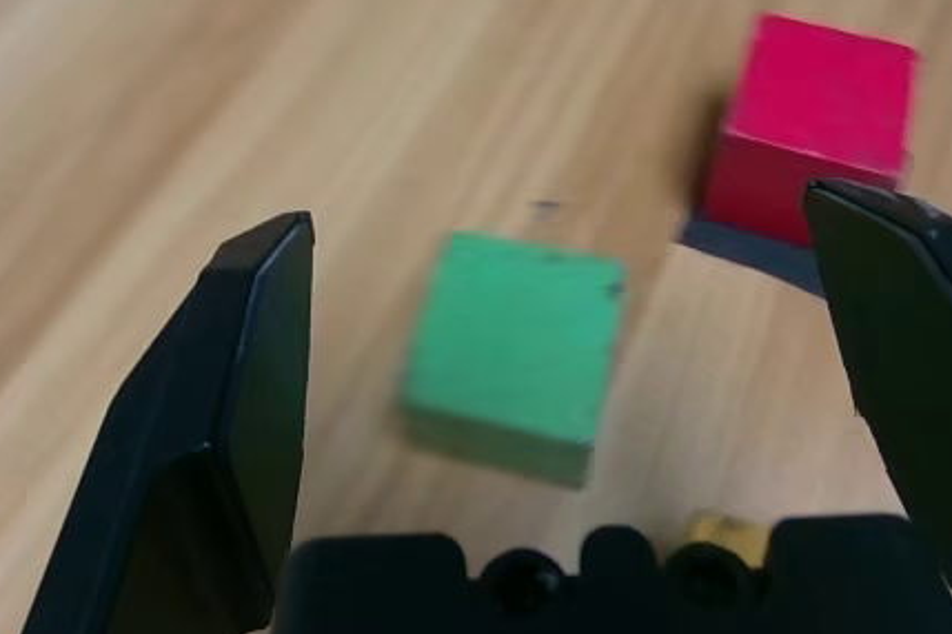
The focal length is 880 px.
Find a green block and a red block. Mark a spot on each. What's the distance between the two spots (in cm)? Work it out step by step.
Green block: pixel (513, 353), depth ≈ 18.1 cm
Red block: pixel (808, 125), depth ≈ 20.3 cm
Difference across the image ≈ 8.5 cm
Depth difference = 20.3 − 18.1 = 2.2 cm
Straight-line distance = √(difference across the image² + depth difference²) = √(8.5² + 2.2²) = 8.8 cm
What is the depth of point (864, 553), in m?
0.060
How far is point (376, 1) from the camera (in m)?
0.289
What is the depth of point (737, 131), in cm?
20.5
